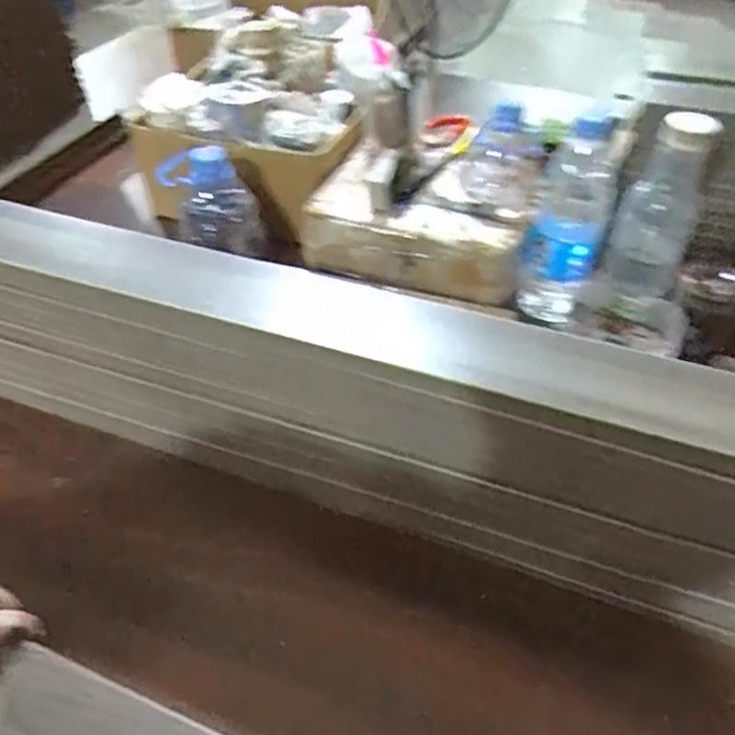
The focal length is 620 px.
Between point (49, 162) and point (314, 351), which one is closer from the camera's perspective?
point (314, 351)

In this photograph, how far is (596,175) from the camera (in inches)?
22.23

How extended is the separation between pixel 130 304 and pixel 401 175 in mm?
321

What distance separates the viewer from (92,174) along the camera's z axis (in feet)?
2.791

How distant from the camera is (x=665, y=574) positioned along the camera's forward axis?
409 millimetres

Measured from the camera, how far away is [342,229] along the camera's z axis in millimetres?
634

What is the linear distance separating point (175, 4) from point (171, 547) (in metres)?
0.761

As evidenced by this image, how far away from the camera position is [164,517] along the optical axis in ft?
1.691

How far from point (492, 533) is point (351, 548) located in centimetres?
11.4

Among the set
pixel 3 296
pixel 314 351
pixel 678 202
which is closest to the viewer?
pixel 314 351

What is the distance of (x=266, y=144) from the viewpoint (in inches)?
26.67

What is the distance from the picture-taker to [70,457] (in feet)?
1.779

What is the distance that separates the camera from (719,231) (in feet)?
2.134

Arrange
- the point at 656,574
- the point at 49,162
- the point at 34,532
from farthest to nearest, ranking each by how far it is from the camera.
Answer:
the point at 49,162 → the point at 34,532 → the point at 656,574

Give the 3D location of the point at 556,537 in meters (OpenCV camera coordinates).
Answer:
(0.126, 0.113, 0.418)

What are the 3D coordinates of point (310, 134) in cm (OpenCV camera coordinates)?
(-6.2, -25.5, 68.4)

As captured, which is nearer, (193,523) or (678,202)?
(193,523)

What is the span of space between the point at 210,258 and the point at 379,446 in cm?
17.5

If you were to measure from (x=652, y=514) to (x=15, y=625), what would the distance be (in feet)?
1.344

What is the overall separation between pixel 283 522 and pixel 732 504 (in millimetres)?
317

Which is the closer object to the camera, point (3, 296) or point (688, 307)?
point (3, 296)

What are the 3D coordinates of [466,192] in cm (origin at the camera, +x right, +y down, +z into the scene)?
(10.1, -18.0, 64.0)

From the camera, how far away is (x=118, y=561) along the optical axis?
49.1 cm
